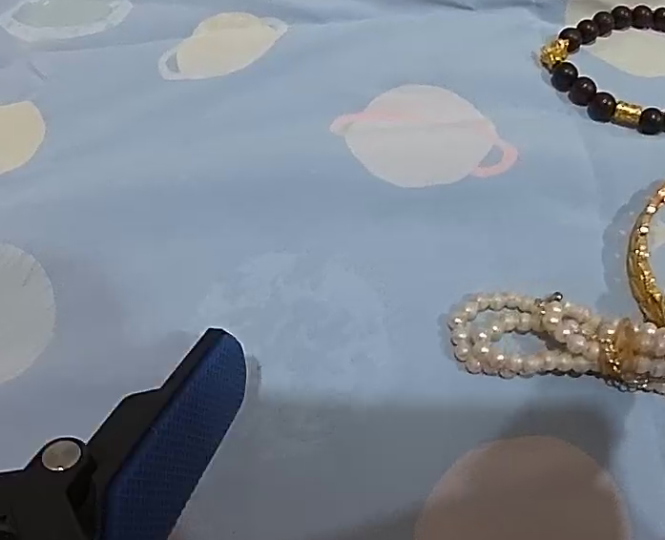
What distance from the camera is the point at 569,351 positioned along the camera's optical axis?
128mm

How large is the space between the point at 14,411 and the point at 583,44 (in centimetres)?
20.7

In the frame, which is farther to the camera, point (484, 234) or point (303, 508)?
point (484, 234)

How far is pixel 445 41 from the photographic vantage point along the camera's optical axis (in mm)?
177

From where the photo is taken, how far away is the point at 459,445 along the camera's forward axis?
0.411ft

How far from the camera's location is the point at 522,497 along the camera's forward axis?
11.8cm

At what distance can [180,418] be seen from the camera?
0.324ft

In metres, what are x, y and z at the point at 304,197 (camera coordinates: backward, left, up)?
(-0.158, 0.008, 0.019)

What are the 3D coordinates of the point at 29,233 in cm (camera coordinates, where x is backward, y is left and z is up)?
(-16.5, 9.5, 0.7)

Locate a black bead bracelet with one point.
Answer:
[640, 69]

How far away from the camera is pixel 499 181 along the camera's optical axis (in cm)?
15.2

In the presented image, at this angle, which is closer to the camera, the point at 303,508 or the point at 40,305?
the point at 303,508

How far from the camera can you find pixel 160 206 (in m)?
0.16

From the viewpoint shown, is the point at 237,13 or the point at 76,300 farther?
the point at 237,13

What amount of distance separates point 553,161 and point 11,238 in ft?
0.54

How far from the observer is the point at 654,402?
0.12 metres

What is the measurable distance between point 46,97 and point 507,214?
0.16 meters

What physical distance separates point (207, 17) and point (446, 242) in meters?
0.12

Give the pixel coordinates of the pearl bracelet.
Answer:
(550, 350)
